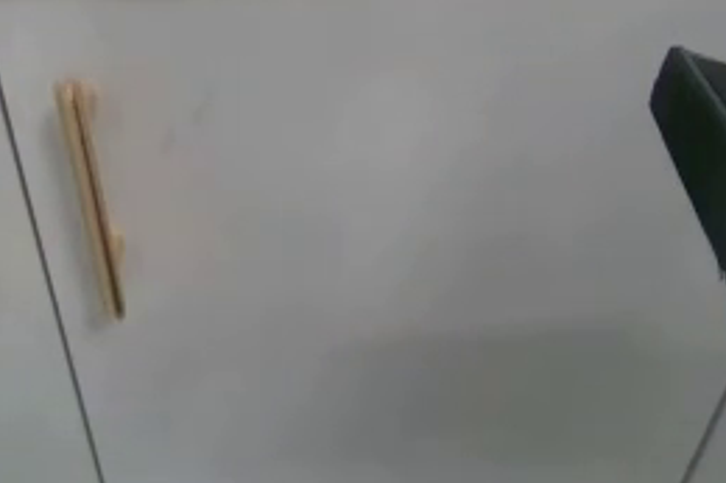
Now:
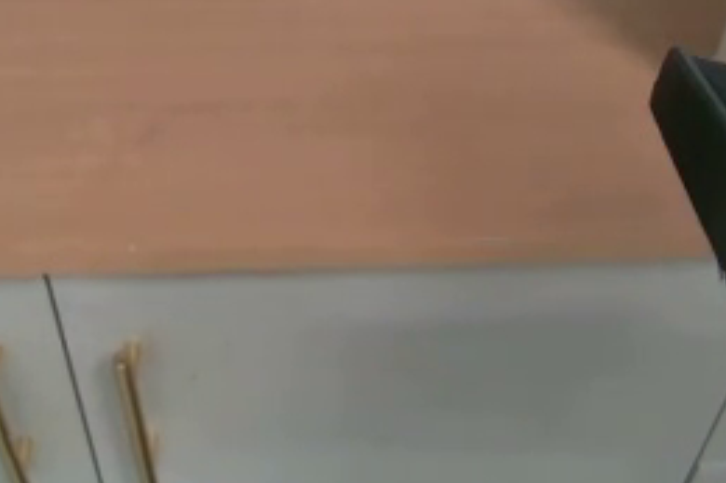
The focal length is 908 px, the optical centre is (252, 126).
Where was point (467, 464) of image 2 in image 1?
[505, 279]
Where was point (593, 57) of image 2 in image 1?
out of view
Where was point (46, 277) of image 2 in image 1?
out of view
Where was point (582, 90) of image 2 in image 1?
out of view
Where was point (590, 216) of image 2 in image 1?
out of view
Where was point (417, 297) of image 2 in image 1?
out of view
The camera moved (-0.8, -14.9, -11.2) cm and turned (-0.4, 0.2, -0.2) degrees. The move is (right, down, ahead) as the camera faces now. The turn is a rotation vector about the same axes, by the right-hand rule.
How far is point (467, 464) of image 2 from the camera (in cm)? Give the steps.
Match in image 1: (505, 279)
Lens distortion: small
With the camera's turn undone = (505, 279) rotated by (0.4, -0.2, 0.2) degrees = (501, 273)
Parallax in y = 273 - 464 = -191 px
Pixels from centre = 273 - 126 = 147 px
Depth = (focal length * move down - pixels from centre * move ahead) / parallax = (908 * (-14.9) - 147 * (-11.2)) / (-191) = (-13529.2 - (-1646.4)) / (-191) = -11882.8 / (-191) = 62.2 cm
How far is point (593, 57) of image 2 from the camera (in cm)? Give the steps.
Match in image 1: out of view, so can't triangulate
Depth by eye: about 56.8 cm
